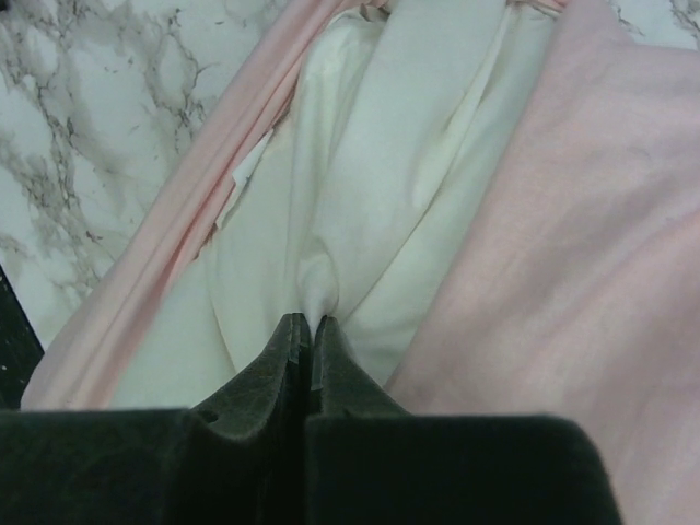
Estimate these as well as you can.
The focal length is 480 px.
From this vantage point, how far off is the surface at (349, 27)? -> 18.2 cm.
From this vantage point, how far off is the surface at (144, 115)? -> 35.5 cm.
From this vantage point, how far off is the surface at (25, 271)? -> 35.3 cm.
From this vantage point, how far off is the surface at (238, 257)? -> 18.1 cm.
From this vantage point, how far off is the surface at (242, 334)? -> 17.3 cm.
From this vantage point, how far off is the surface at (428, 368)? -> 16.7 cm.
